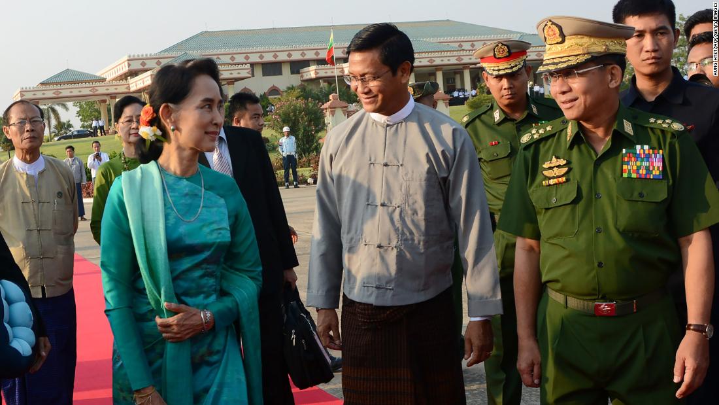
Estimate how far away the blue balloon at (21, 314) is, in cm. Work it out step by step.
Endpoints: (6, 315), (32, 315)
Real size ≈ 8.3 cm
Size in pixels = 32 − 6 = 26 px
Focal length ≈ 820 px
Distance from the camera = focal length × real size ÷ size in pixels = 820 × 8.3 ÷ 26 = 261.8 cm
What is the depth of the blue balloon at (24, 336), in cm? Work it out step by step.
Endpoints: (12, 331), (34, 338)
Real size ≈ 7.4 cm
Size in pixels = √((34 − 12)² + (338 − 331)²) = 23 px
Distance from the camera = focal length × real size ÷ size in pixels = 820 × 7.4 ÷ 23 = 263.8 cm
